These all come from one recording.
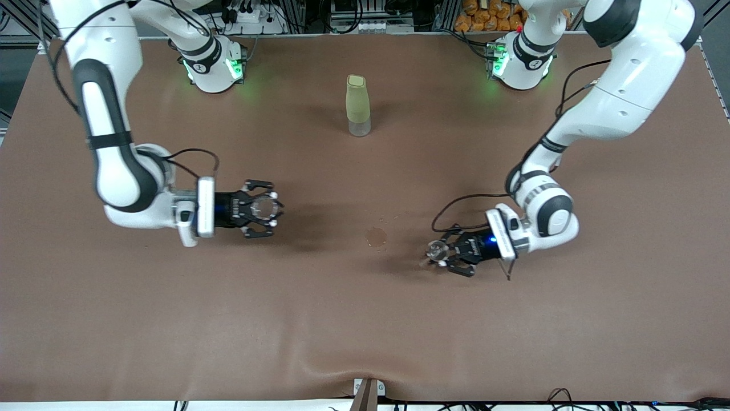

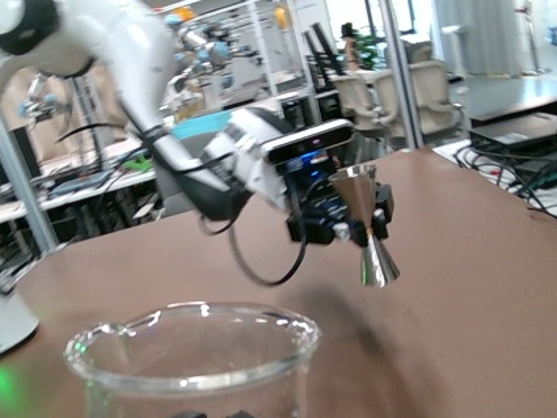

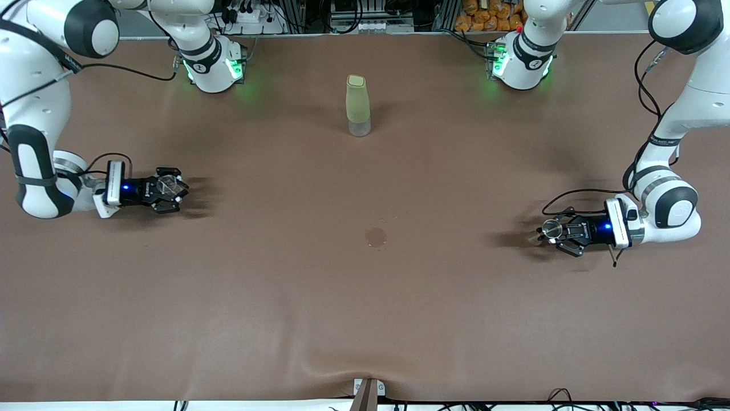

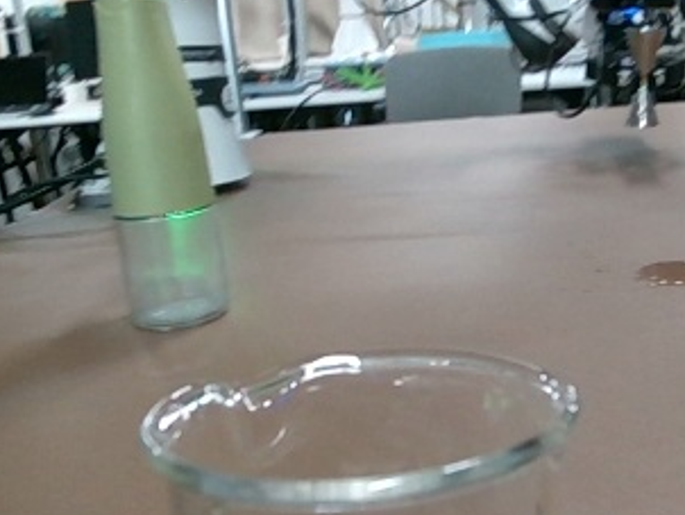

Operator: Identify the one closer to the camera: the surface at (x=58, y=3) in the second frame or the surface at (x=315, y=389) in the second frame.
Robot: The surface at (x=315, y=389) in the second frame.
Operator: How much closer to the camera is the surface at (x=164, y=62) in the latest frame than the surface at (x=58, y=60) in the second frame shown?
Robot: 20.8 cm.
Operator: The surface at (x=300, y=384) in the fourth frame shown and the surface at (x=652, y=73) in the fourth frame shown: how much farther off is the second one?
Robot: 84.3 cm.
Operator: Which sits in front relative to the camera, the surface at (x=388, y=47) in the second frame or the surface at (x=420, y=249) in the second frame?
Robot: The surface at (x=420, y=249) in the second frame.
